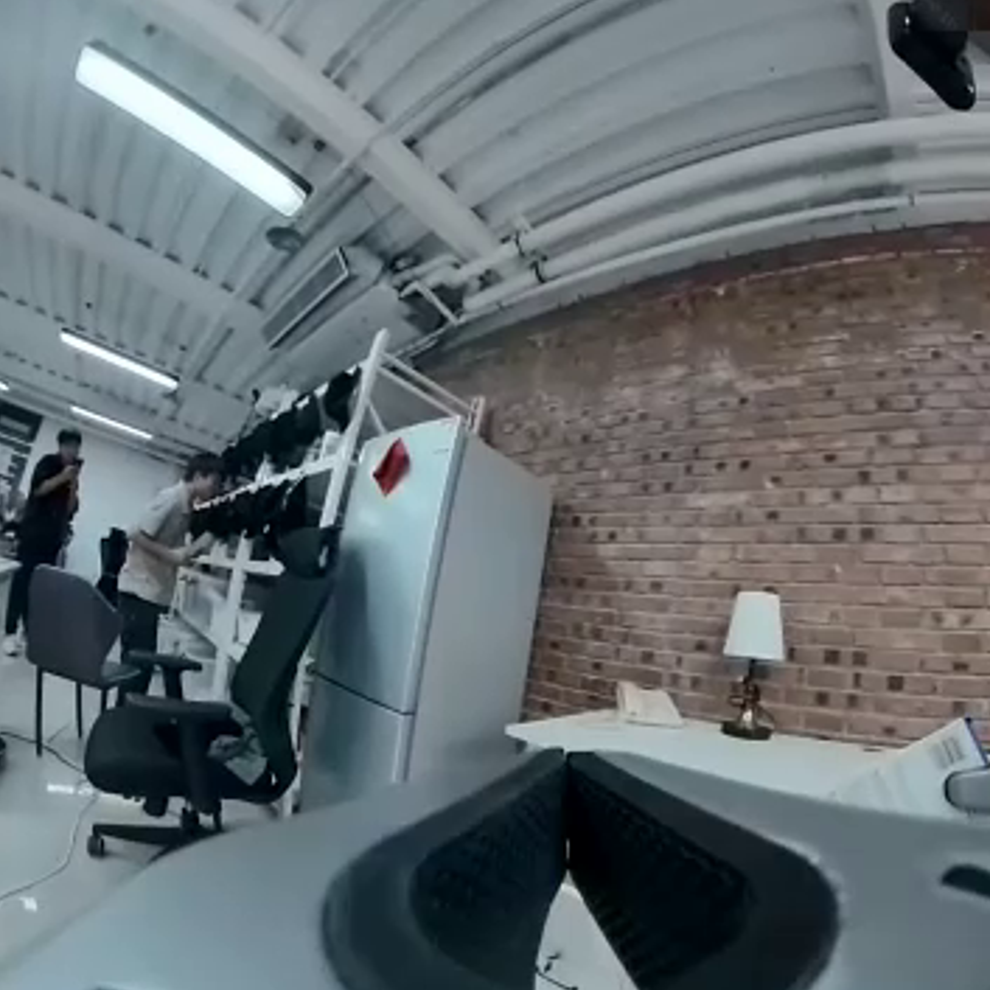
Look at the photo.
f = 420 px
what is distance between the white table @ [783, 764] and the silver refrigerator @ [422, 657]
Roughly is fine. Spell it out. ninety centimetres
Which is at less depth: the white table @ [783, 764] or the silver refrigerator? the white table
